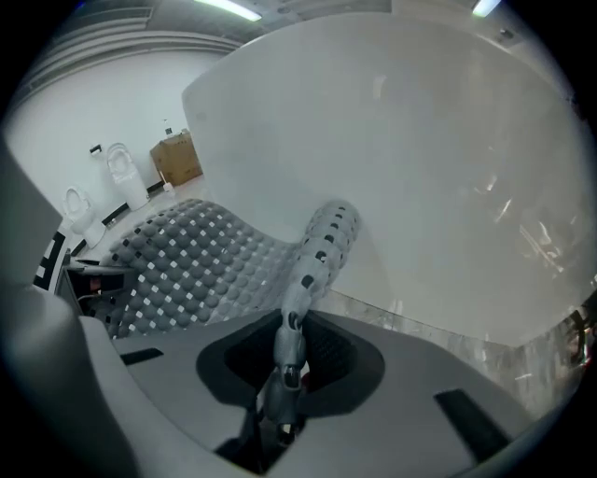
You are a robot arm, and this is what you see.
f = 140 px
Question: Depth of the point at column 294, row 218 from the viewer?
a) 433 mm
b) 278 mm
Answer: b) 278 mm

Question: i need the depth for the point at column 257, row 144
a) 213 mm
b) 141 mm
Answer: a) 213 mm

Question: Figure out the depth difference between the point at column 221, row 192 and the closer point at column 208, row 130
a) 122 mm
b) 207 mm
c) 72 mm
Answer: a) 122 mm

